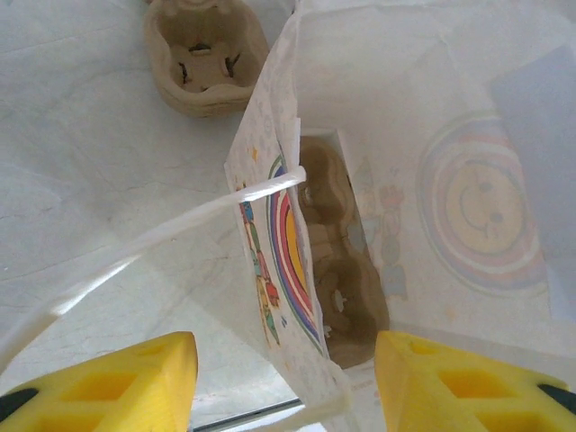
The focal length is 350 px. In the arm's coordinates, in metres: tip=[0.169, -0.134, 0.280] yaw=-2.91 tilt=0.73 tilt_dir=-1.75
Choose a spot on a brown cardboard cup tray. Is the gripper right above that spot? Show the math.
Brown cardboard cup tray: at (337, 261)
Going straight down, the gripper lands at: (190, 308)
Error right in the picture ≈ 0.132 m
Error up in the picture ≈ 0.043 m
Picture right, in the arm's axes = (cos(yaw), sin(yaw)) = (cos(-2.91), sin(-2.91)) = (-0.973, -0.230)
Picture up, in the arm's axes = (-sin(yaw), cos(yaw)) = (0.230, -0.973)
Move = error right * picture right + error up * picture up = 0.132 * (-0.973, -0.230) + 0.043 * (0.230, -0.973) = (-0.119, -0.072) m
Target = tip + move = (0.169, -0.134) + (-0.119, -0.072) = (0.050, -0.206) m
Distance to move = sqrt((-0.119)^2 + (-0.072)^2) = 0.139 m
Lined up (within 0.02 m)? 0.139 >= 0.02, so no
